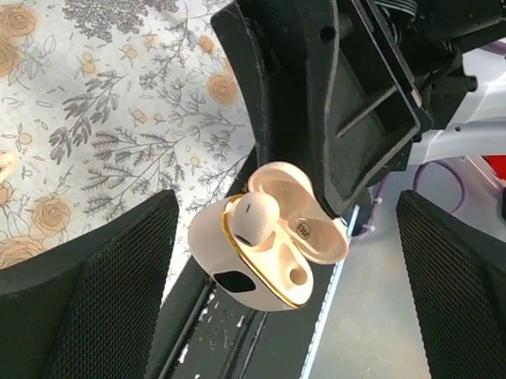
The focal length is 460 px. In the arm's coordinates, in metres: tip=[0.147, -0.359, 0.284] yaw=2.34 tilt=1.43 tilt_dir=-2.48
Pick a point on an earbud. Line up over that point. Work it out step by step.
Earbud: at (3, 159)
Where the gripper would land: (270, 204)
Error right in the image: about -0.067 m
Error up in the image: about 0.097 m
Image right, in the arm's axes = (cos(yaw), sin(yaw)) = (cos(2.34), sin(2.34)) = (-0.696, 0.718)
Image up, in the arm's axes = (-sin(yaw), cos(yaw)) = (-0.718, -0.696)
Move = error right * image right + error up * image up = -0.067 * (-0.696, 0.718) + 0.097 * (-0.718, -0.696) = (-0.023, -0.116) m
New position = tip + move = (0.147, -0.359) + (-0.023, -0.116) = (0.124, -0.475) m
Distance to move = sqrt((-0.023)^2 + (-0.116)^2) = 0.118 m
Lined up already (within 0.02 m)? 0.118 >= 0.02, so no
